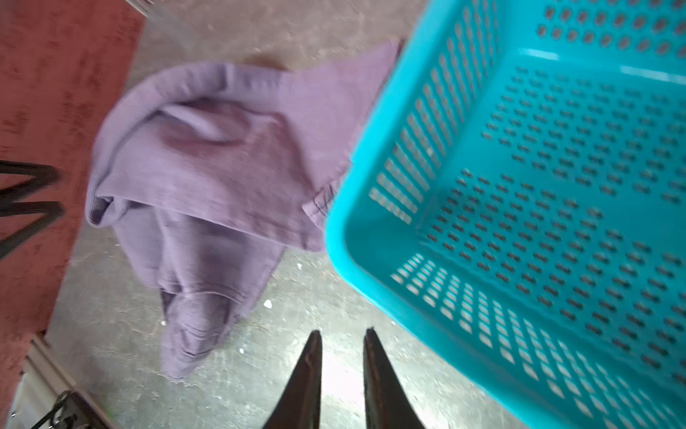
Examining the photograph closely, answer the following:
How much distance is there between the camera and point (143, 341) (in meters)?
0.371

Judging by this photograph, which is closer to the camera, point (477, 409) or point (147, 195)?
point (477, 409)

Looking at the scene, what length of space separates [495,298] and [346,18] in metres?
0.346

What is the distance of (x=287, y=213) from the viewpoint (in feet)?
0.873

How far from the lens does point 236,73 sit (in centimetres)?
30.6

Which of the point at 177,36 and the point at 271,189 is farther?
the point at 177,36

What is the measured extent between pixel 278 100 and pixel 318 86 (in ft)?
0.213

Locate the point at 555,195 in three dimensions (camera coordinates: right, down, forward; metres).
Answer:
(0.178, -0.012, 0.197)

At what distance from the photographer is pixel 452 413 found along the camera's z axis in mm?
200

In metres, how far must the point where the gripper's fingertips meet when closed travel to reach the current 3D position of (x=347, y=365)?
0.173

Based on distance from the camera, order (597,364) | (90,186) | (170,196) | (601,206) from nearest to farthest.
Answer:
1. (597,364)
2. (601,206)
3. (170,196)
4. (90,186)

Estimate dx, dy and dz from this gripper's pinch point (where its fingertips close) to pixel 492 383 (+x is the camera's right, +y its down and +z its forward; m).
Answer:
(0.070, 0.024, 0.016)

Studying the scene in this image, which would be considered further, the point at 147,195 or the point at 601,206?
the point at 147,195

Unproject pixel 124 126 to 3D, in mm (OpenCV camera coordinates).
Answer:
(-228, -84, 256)

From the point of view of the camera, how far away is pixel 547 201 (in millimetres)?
199

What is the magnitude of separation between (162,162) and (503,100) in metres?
0.336

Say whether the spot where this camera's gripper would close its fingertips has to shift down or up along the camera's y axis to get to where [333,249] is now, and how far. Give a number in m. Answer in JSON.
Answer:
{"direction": "up", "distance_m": 0.028}

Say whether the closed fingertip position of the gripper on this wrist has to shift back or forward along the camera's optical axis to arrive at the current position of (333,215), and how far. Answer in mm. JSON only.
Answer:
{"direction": "forward", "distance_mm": 62}

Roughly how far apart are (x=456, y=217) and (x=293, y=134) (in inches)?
8.48

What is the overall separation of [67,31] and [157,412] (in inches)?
27.11

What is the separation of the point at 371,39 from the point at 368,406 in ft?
1.105

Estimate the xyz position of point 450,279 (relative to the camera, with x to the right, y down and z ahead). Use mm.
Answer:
(86, 49, 186)

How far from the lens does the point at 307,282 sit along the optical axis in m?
0.274

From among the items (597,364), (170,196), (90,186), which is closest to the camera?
(597,364)

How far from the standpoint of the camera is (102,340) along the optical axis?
413 mm

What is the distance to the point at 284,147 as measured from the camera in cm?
29.5

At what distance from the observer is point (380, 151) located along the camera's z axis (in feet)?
0.515
